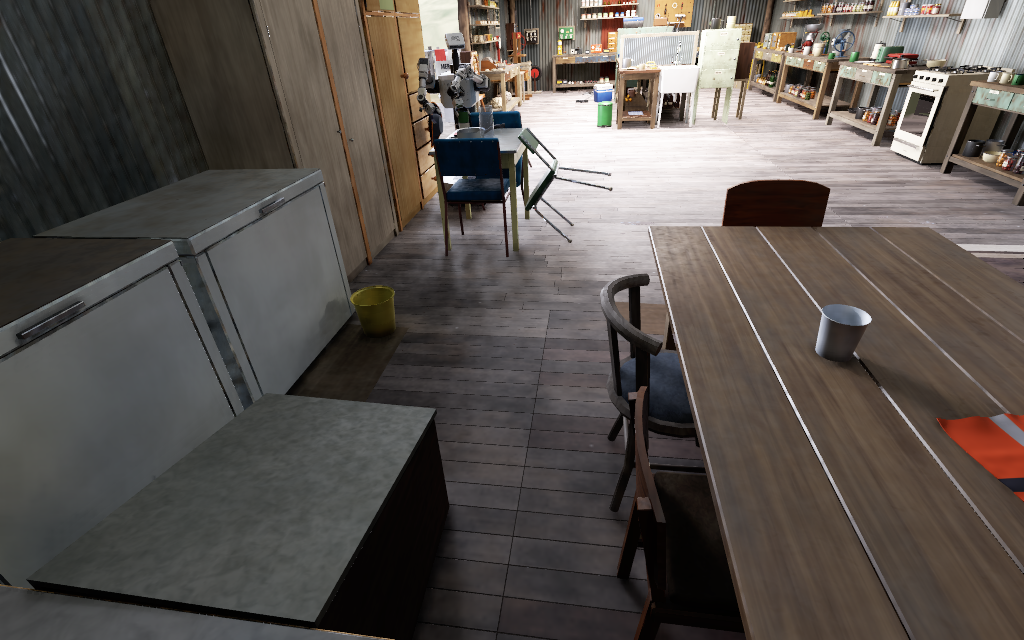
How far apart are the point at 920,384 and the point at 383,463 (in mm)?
1337

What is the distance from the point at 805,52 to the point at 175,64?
957.5 cm

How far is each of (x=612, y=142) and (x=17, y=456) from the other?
7143 millimetres

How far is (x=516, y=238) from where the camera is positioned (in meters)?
3.787

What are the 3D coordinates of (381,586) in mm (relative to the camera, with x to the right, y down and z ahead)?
(-315, 644, 1183)

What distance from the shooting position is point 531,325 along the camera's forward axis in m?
2.879

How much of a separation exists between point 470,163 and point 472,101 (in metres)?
1.324

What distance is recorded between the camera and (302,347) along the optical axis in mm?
2528

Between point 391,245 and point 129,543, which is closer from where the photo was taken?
point 129,543

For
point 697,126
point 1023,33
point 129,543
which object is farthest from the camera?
point 697,126

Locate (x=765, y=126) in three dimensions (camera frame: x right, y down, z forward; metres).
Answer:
(3.946, -3.012, 7.622)

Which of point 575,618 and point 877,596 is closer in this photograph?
point 877,596

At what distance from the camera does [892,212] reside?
4.168 m

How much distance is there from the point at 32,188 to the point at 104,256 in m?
0.807

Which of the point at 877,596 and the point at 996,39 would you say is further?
the point at 996,39

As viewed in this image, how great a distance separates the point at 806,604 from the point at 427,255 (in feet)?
11.313

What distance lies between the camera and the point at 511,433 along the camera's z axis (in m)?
2.119

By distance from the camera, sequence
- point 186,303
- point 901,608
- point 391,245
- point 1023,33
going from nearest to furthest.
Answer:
point 901,608
point 186,303
point 391,245
point 1023,33

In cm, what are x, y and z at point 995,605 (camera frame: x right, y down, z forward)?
(71.1, 42.0, 72.0)

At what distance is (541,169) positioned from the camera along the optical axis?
6.015 meters

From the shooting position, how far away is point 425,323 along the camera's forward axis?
2.959 metres

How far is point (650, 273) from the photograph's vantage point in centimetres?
339.2

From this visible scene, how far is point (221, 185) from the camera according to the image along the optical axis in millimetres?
2421
